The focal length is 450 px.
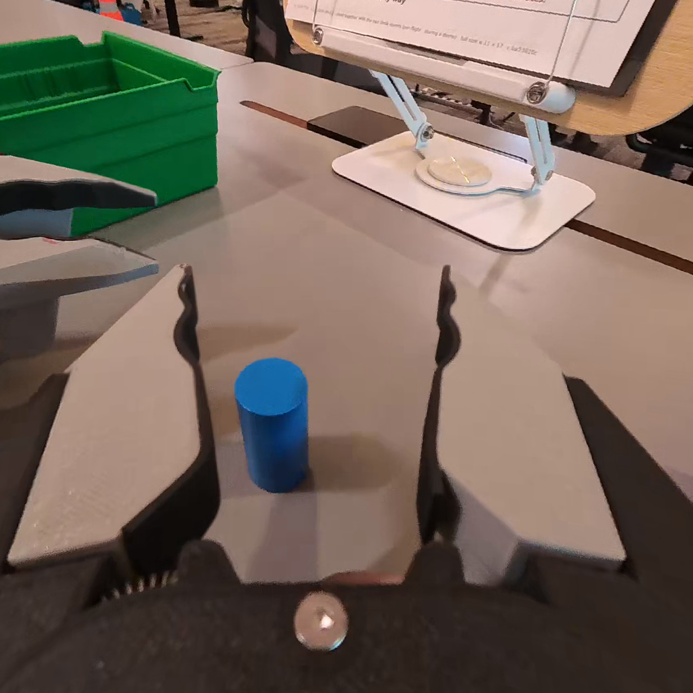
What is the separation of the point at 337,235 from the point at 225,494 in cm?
23.4

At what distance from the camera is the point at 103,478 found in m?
0.07

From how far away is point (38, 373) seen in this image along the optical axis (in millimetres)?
253

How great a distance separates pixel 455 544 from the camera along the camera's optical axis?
7.5 centimetres

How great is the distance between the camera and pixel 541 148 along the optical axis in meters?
0.38

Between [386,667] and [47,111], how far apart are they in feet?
1.17

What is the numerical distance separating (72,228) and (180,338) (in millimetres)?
316

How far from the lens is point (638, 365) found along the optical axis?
29.0 centimetres

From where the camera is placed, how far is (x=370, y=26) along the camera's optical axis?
0.33 m

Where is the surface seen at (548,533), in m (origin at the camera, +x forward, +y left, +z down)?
(0.067, -0.027, 0.025)

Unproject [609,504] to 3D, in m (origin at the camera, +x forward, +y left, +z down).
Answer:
(0.071, -0.038, 0.023)

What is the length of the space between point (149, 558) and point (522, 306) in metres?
0.30

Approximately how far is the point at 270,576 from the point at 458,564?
15.3 cm

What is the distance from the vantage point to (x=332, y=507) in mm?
214

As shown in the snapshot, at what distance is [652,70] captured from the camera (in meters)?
0.24

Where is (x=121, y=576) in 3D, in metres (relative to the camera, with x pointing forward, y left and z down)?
(0.063, 0.031, 0.031)

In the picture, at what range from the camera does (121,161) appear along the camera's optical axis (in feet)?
1.10
